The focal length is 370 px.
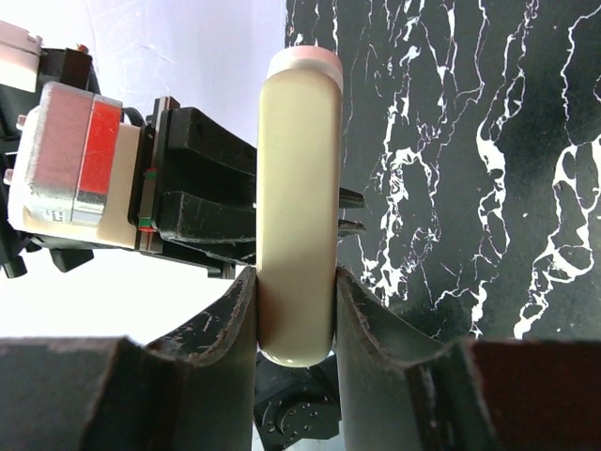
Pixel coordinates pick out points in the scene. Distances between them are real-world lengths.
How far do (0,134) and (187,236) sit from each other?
134mm

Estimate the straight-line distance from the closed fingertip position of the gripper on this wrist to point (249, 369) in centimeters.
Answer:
4.6

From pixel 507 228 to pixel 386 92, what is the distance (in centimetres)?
15.1

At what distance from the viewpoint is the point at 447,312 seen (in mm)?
296

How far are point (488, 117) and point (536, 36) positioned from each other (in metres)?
0.049

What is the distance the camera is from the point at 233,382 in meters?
0.089

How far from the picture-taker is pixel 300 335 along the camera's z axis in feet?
0.429

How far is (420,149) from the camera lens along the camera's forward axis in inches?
11.43

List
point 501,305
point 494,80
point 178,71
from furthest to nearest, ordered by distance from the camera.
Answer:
point 178,71 → point 501,305 → point 494,80

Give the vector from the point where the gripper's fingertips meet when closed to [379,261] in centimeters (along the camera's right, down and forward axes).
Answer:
(7.7, 1.3, 21.7)

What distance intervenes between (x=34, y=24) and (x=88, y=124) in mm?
374

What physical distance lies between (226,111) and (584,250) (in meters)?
0.436

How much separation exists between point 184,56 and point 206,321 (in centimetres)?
45.0

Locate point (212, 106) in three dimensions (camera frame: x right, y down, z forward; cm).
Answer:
(-12.3, -16.5, 49.3)

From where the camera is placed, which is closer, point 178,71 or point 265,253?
point 265,253

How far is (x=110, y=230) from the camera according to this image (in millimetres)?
166

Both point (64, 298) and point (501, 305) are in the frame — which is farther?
point (64, 298)

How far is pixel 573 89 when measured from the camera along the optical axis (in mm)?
188

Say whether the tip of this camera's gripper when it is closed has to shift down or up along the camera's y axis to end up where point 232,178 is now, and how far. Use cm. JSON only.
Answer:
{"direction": "up", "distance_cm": 4.8}

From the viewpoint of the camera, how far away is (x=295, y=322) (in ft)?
0.427

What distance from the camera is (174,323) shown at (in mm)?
635

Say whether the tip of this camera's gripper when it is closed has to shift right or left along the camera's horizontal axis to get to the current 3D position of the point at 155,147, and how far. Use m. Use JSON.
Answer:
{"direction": "left", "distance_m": 0.070}

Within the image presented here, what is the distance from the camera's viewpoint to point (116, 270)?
1.783ft

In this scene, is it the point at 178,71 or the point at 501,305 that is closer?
the point at 501,305

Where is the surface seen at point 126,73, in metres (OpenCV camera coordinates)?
(-0.211, -0.185, 0.432)

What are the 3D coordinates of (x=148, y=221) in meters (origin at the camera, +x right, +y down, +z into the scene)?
(-0.070, -0.004, 0.166)

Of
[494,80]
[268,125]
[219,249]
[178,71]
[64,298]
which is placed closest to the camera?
[268,125]
